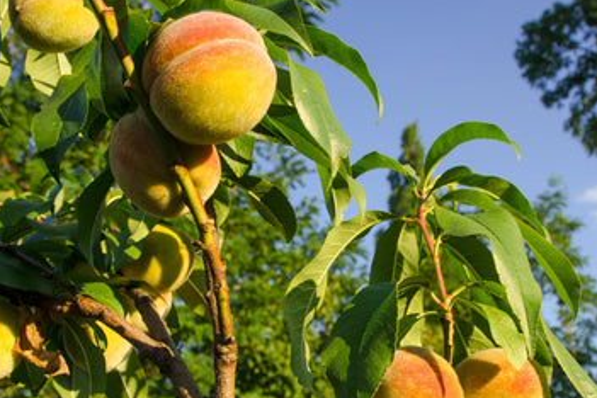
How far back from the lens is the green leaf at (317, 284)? 62.2 cm
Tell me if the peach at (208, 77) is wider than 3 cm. yes
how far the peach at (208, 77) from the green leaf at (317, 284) 19.2 cm
